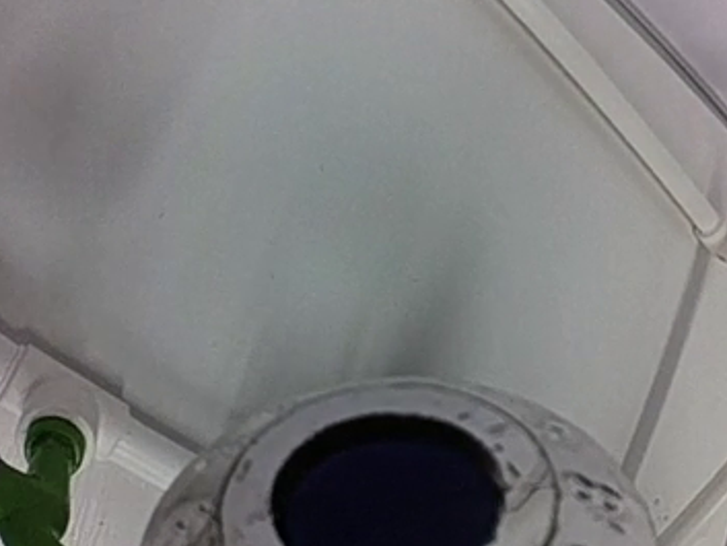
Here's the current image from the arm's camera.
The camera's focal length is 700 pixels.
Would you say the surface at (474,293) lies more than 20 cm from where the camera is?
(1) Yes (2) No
1
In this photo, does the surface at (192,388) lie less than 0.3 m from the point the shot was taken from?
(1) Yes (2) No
2
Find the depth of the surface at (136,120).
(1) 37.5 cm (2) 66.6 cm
1
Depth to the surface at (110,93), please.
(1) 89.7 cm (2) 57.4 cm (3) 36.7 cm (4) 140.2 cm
3
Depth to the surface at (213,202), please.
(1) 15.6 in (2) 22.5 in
1
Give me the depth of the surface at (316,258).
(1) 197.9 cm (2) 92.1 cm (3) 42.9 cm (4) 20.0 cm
3
